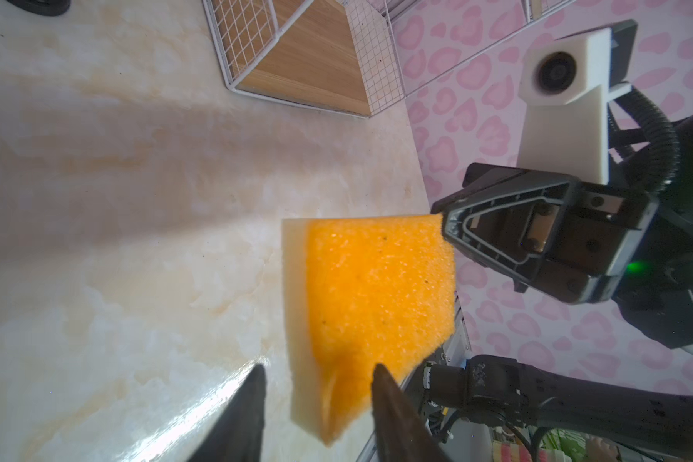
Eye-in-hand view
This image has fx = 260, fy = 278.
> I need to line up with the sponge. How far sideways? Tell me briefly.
Something like 2.2 centimetres to the right.
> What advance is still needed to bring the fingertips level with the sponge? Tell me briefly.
Around 2.5 centimetres forward.
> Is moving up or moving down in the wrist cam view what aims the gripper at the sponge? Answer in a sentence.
The answer is up.
